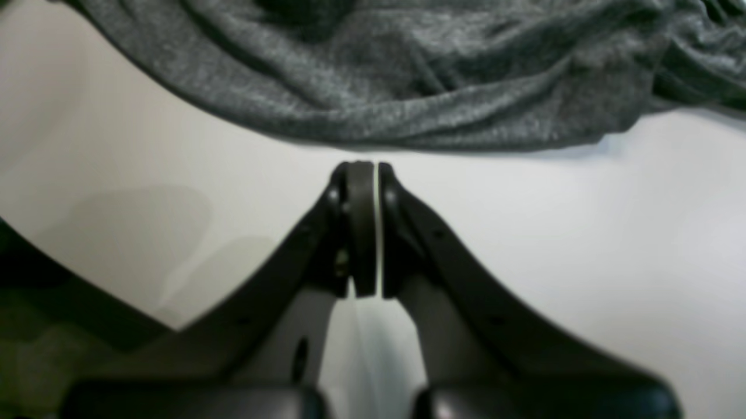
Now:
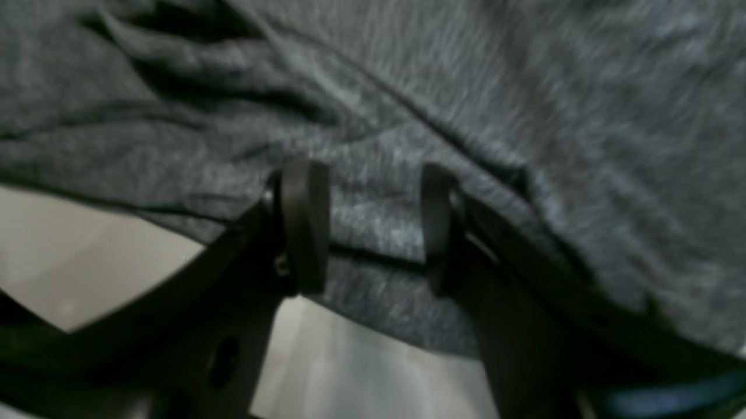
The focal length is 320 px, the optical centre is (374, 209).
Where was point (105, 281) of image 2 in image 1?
[146, 250]
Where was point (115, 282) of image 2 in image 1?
[154, 252]
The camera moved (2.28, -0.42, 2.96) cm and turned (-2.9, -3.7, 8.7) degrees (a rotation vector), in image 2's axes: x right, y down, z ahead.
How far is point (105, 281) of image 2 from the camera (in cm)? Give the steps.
Same point in image 1: (146, 250)
Lens distortion: small
Corrected for the turn = (146, 250) rotated by (2.9, 3.7, -8.7) degrees = (184, 263)
Disparity in x = 184 - 105 = 79 px
Pixels from centre = 184 - 374 = -190 px
Depth = (focal length · move right - pixels from centre · move ahead) / disparity = (320 · 2.28 - (-190) · 2.96) / 79 = (729.6 - (-562.4)) / 79 = 1292 / 79 = 16.4 cm
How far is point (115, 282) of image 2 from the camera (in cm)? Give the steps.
Same point in image 1: (154, 252)
Lens distortion: small
Corrected for the turn = (154, 252) rotated by (2.9, 3.7, -8.7) degrees = (192, 264)
Disparity in x = 192 - 115 = 77 px
Pixels from centre = 192 - 374 = -182 px
Depth = (focal length · move right - pixels from centre · move ahead) / disparity = (320 · 2.28 - (-182) · 2.96) / 77 = (729.6 - (-538.72)) / 77 = 1268.32 / 77 = 16.5 cm
